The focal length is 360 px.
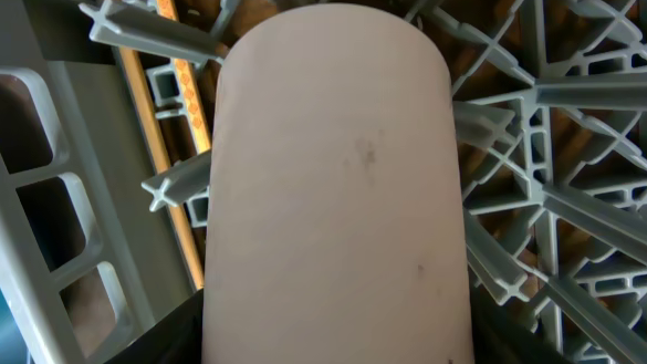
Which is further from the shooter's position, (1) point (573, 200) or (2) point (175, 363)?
(1) point (573, 200)

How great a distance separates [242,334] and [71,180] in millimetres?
120

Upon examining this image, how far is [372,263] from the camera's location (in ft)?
0.22

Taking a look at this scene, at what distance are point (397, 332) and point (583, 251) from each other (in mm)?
175

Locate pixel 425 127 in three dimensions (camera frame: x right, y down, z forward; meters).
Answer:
(0.023, -0.012, 0.081)

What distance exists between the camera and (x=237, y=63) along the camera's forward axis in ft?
0.29

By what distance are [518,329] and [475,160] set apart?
122 mm

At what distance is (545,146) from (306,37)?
146 millimetres

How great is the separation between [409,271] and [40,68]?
0.15 m

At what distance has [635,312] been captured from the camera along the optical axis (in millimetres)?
185

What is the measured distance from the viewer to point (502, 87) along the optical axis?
0.18 m

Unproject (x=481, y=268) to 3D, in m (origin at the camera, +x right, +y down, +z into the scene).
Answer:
(0.057, 0.031, 0.129)

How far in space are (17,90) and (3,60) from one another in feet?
0.33

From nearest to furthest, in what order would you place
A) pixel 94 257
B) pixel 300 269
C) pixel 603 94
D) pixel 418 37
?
pixel 300 269 < pixel 418 37 < pixel 603 94 < pixel 94 257

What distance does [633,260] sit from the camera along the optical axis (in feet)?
0.62

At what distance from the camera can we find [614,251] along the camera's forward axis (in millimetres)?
191

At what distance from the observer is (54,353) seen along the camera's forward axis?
0.12 m

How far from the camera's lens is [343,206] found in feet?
0.23

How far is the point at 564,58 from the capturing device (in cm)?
16.6

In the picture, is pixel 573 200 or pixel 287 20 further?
pixel 573 200

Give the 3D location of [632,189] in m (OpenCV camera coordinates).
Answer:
(0.152, 0.004, 0.174)

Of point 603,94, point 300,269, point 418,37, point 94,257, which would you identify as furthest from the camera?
point 94,257

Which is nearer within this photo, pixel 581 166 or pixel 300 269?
pixel 300 269
